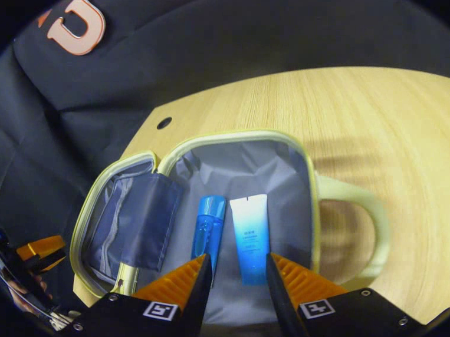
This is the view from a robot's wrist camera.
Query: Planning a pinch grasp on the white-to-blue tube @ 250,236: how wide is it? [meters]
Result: 0.038 m
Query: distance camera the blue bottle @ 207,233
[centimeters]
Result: 21.7 cm
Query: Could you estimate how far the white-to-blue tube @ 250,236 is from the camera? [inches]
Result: 7.9 in
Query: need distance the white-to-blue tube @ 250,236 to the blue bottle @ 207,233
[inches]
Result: 2.1 in
